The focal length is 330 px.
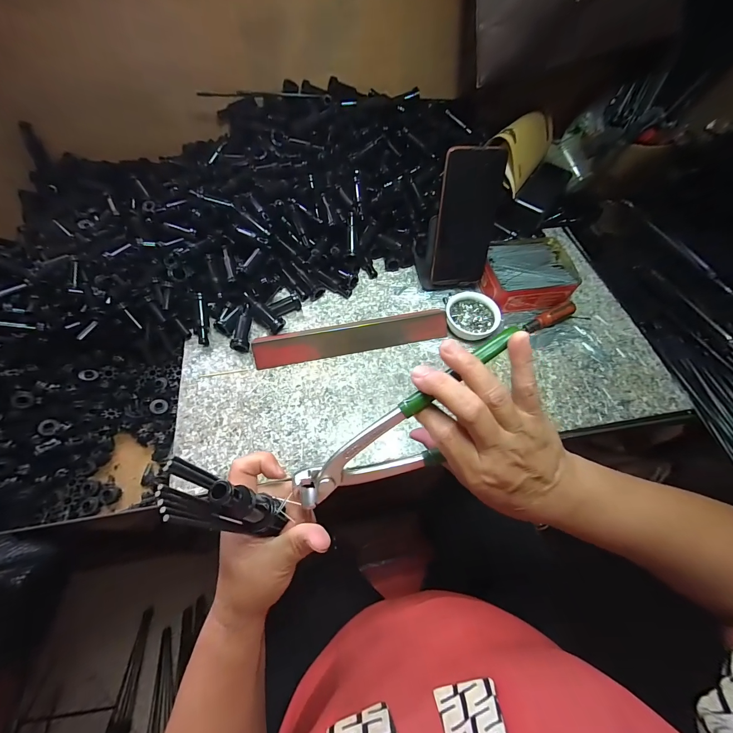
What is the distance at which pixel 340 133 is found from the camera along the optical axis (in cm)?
51.4

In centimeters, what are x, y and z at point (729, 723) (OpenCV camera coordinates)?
(21.3, 20.9, 19.1)

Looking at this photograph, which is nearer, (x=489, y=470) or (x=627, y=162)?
(x=489, y=470)

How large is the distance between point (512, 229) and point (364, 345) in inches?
12.44

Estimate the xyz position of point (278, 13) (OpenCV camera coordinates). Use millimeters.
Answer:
(-127, -508, 468)

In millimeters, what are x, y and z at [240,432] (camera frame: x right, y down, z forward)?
(-149, 78, 385)

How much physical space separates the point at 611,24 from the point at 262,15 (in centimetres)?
49.7

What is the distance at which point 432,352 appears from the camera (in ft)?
1.467

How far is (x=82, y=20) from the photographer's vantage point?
462 millimetres

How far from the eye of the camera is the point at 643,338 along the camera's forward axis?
1.551 ft

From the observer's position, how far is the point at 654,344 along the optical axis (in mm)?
471

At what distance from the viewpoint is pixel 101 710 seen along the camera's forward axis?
0.845 m

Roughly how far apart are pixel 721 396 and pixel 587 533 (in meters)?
0.365

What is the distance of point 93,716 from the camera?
839 millimetres

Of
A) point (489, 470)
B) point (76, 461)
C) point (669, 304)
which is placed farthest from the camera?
point (669, 304)

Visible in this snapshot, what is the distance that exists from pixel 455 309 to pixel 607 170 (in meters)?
0.439

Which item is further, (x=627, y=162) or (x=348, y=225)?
(x=627, y=162)

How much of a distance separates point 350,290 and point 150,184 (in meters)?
0.363

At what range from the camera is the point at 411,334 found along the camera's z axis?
0.455m

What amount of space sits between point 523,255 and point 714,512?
0.378 metres

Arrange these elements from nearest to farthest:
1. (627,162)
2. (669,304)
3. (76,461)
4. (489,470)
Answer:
(489,470), (76,461), (669,304), (627,162)

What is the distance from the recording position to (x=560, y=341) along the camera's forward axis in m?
0.467

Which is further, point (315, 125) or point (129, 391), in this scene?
point (315, 125)
